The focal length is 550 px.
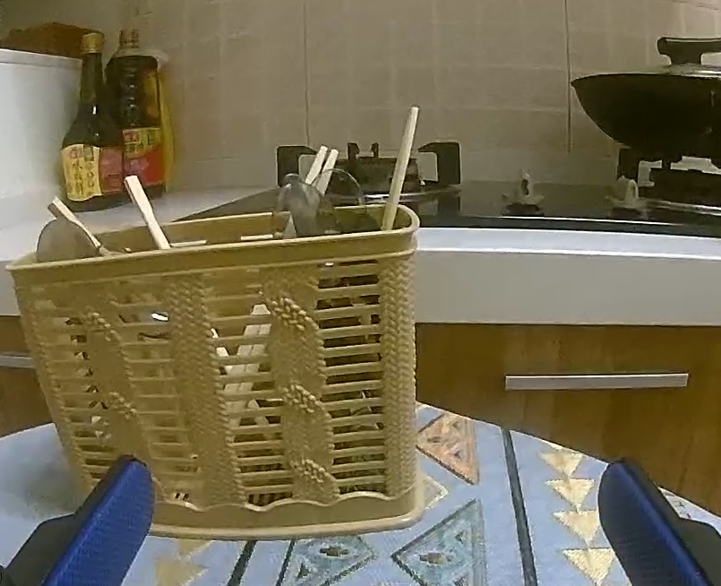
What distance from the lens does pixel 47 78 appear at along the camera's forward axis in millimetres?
710

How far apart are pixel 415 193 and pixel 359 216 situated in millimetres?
333

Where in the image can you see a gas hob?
(652,208)

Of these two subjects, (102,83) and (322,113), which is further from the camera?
(322,113)

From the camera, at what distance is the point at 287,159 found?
68.2 cm

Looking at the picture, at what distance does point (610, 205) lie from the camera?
481 millimetres

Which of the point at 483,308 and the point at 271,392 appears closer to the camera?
the point at 271,392

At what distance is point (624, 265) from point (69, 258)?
0.324 meters

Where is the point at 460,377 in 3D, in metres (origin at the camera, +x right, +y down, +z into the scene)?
(0.071, 0.060, 0.383)

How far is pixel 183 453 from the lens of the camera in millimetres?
237

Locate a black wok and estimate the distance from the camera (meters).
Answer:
(688,100), 0.497 meters

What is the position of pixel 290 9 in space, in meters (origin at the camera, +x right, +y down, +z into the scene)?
(-0.125, -0.497, 0.872)

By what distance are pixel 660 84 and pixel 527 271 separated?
1.123 ft

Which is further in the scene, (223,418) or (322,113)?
(322,113)

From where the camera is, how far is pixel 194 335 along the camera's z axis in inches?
8.57

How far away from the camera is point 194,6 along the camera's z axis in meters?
0.887

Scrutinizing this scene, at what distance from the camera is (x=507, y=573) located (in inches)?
8.46

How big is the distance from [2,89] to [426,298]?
26.16 inches

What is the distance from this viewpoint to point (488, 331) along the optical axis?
369 millimetres
